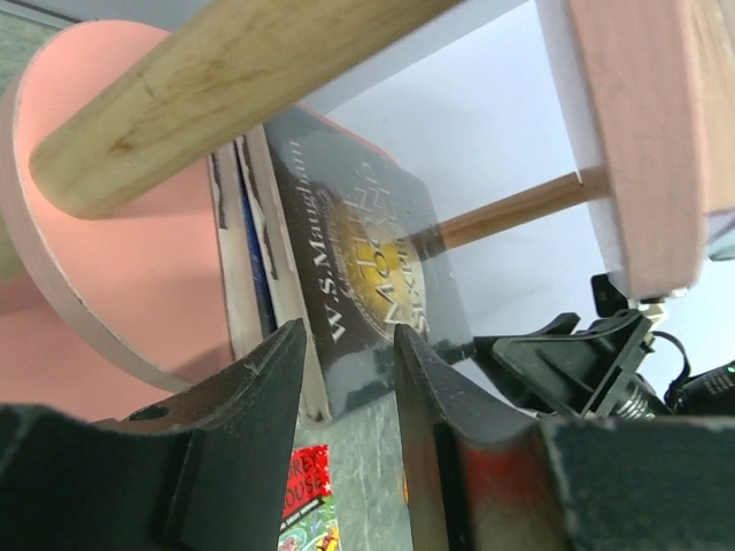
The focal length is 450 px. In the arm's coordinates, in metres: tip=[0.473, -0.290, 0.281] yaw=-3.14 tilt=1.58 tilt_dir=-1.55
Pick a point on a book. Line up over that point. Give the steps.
Book: at (348, 230)
Spot straight below the gripper: (215, 379)
Error right in the image ≈ 0.028 m
Error up in the image ≈ 0.087 m
Image right, in the arm's axes = (cos(yaw), sin(yaw)) = (cos(-3.14), sin(-3.14)) = (-1.000, -0.002)
Image up, in the arm's axes = (-sin(yaw), cos(yaw)) = (0.002, -1.000)
Move = error right · image right + error up · image up = 0.028 · (-1.000, -0.002) + 0.087 · (0.002, -1.000) = (-0.028, -0.087) m
Target = tip + move = (0.473, -0.290) + (-0.028, -0.087) = (0.445, -0.377) m
Distance to move = √((-0.028)² + (-0.087)²) = 0.091 m
Lined up before moving (within 0.02 m)? 0.091 ≥ 0.02, so no
